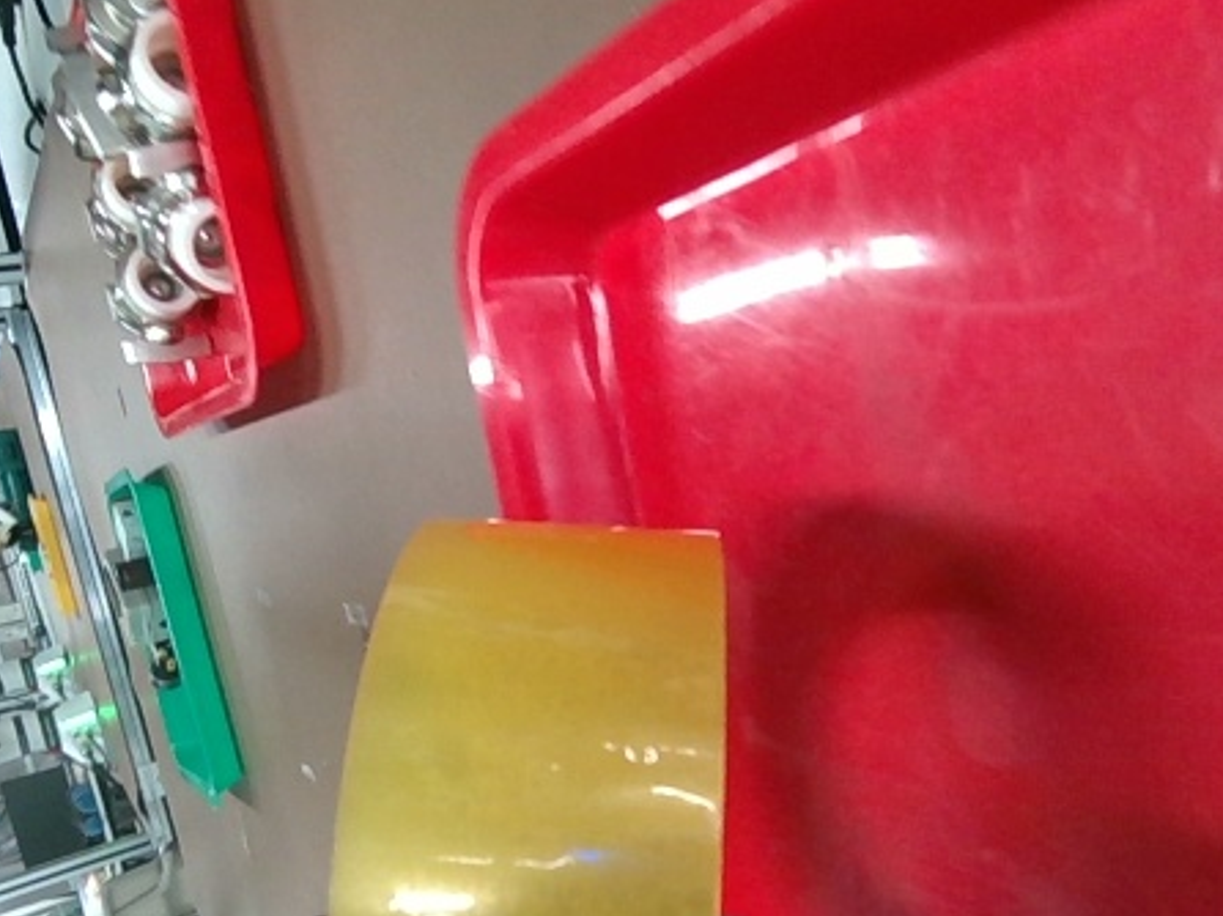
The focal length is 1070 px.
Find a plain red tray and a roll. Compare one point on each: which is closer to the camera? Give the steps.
Plain red tray: at (1002, 272), depth ≈ 17.1 cm
Roll: at (527, 821), depth ≈ 13.8 cm
Comparison: 13.8 < 17.1
Answer: roll
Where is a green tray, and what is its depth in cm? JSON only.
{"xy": [193, 697], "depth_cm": 100.3}
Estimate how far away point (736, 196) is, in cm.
22.1
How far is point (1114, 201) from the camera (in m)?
0.15
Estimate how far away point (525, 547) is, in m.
0.17
